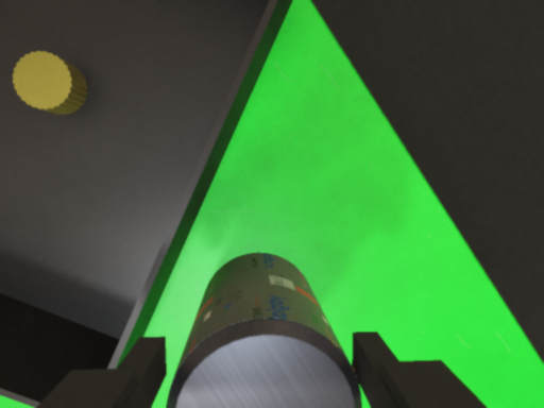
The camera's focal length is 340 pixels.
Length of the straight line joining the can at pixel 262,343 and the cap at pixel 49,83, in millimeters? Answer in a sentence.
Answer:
My estimate is 182 mm.
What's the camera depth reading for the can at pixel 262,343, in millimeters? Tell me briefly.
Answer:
Roughly 122 mm.
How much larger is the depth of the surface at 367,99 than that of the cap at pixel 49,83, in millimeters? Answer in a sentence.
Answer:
The surface at 367,99 is 34 mm farther back.
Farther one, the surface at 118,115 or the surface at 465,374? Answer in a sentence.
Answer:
The more distant is the surface at 465,374.
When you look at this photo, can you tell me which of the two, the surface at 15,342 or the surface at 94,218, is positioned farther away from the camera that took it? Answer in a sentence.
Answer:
The surface at 94,218 is farther.
